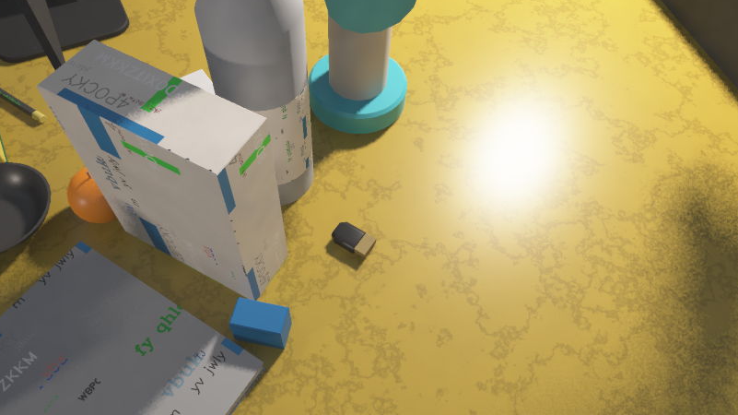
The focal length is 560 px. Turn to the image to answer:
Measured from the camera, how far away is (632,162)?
68.9 cm

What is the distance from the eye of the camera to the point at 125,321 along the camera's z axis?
53.3 centimetres

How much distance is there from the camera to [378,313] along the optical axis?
0.568m

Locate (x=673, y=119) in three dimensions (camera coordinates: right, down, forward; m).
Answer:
(0.395, -0.114, 0.732)

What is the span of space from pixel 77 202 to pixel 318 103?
283 mm

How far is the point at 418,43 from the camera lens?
2.587 ft

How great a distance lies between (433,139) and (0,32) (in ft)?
1.936

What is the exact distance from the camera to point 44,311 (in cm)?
53.5

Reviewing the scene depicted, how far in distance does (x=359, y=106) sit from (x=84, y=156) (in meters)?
0.308

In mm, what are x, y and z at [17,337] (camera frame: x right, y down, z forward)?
(-324, 119, 520)

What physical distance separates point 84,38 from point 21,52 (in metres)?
0.078

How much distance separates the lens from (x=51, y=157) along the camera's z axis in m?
0.654

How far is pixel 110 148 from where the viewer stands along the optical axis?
44.5 centimetres

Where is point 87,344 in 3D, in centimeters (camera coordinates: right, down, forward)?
(-25.9, 12.6, 52.0)

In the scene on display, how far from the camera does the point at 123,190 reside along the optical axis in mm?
506

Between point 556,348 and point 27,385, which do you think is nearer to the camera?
point 27,385

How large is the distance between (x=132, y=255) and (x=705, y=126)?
711 millimetres

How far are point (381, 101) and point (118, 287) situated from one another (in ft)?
1.162

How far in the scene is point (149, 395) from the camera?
0.498m
